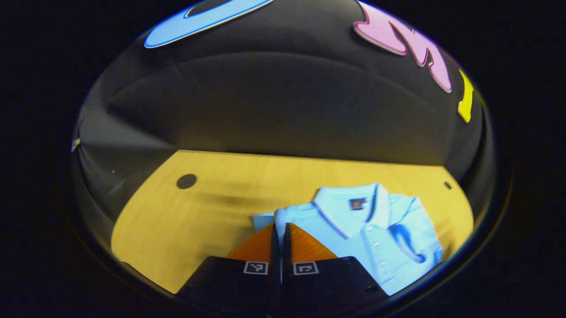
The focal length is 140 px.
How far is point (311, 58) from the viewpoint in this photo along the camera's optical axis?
14.4 cm

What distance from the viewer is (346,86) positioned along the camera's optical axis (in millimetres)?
175

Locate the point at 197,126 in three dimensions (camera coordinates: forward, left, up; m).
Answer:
(0.250, 0.177, 0.085)

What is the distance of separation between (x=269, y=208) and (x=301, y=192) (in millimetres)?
70

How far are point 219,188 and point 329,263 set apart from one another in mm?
243

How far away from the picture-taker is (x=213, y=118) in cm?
23.5

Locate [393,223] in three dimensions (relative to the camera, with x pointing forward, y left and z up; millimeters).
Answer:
(172, -199, -125)

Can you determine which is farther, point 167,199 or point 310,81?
point 167,199

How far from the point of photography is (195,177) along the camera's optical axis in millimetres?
268

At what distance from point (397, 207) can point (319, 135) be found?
240 mm

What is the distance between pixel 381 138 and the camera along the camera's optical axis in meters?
0.25

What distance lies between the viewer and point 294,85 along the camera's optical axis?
0.598 ft

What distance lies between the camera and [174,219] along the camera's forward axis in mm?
175

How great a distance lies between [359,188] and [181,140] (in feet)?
1.41

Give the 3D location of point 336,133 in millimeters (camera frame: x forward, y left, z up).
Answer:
(255, -105, 65)

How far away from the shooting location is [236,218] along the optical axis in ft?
0.66

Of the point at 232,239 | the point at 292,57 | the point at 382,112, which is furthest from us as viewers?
the point at 382,112

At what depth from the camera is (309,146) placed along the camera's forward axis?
0.955ft

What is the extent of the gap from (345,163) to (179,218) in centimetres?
38.8

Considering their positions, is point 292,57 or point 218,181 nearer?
point 292,57

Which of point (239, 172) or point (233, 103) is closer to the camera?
point (233, 103)

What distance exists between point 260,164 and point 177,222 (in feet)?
0.73

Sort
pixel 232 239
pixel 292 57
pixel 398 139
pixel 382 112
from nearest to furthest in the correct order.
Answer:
1. pixel 292 57
2. pixel 232 239
3. pixel 382 112
4. pixel 398 139
